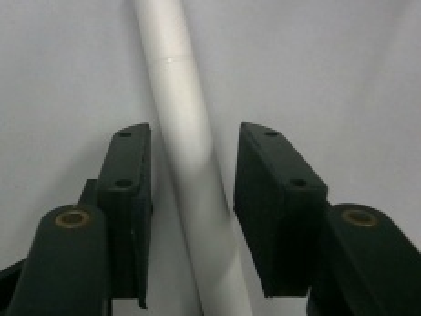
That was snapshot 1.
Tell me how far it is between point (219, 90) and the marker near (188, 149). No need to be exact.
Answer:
1 in.
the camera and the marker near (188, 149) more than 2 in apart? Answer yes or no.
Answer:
Yes.
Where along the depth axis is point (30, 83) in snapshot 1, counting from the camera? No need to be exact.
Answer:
4 in.
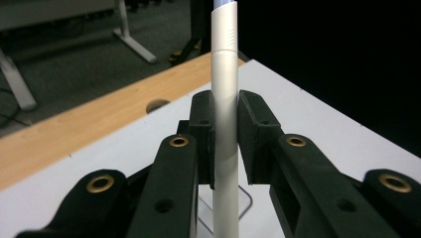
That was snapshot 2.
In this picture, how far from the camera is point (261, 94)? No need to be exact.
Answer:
16 in.
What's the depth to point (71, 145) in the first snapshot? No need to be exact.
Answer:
4 in.
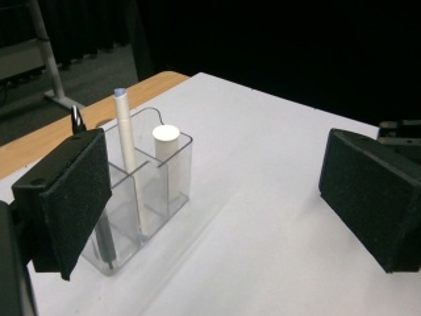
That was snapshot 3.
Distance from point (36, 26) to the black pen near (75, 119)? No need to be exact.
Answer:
65 in.
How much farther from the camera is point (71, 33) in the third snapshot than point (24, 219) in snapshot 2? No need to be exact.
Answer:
76 in.
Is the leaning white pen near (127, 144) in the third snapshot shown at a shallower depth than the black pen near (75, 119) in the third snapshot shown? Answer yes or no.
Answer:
No.
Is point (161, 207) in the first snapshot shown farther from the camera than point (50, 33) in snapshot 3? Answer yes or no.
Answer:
No.
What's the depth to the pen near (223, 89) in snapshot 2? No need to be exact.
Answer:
4 in.
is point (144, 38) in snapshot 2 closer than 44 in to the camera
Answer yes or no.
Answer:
No.
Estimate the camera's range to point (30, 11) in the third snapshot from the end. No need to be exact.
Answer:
4 in.
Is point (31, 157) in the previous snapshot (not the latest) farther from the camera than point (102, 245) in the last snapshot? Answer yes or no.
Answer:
Yes.
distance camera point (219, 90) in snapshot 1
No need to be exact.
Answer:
5 in.
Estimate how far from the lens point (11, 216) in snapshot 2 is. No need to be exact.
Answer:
9 in.
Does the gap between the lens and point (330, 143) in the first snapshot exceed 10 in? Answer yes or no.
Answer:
No.
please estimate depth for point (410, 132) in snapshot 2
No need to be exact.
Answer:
22 in.
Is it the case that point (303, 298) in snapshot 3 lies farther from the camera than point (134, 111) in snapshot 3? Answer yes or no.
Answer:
No.
